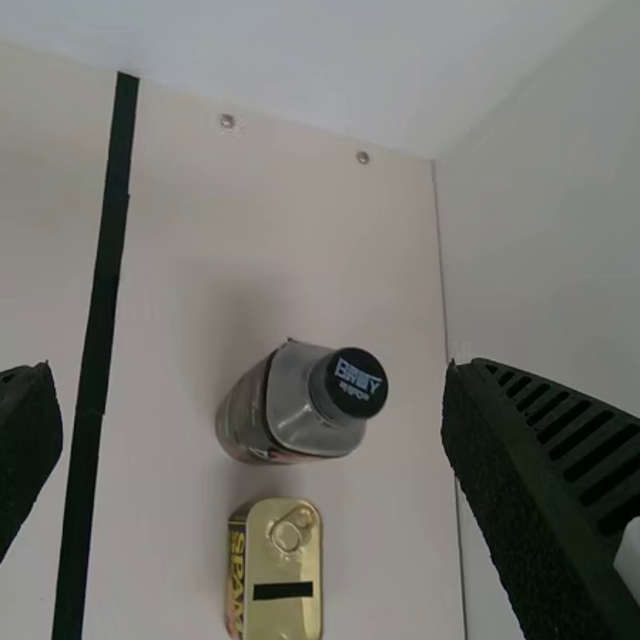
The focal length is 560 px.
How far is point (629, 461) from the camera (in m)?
0.08
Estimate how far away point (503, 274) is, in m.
0.47
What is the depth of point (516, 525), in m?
0.08
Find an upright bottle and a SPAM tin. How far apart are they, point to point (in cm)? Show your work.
Upright bottle: pixel (300, 404), depth ≈ 30.7 cm
SPAM tin: pixel (281, 577), depth ≈ 36.8 cm
Offset across the image ≈ 12.2 cm
Depth offset = 36.8 - 30.7 = 6.1 cm
Distance = √(offset across the image² + depth offset²) = √(12.2² + 6.1²) = 13.6 cm
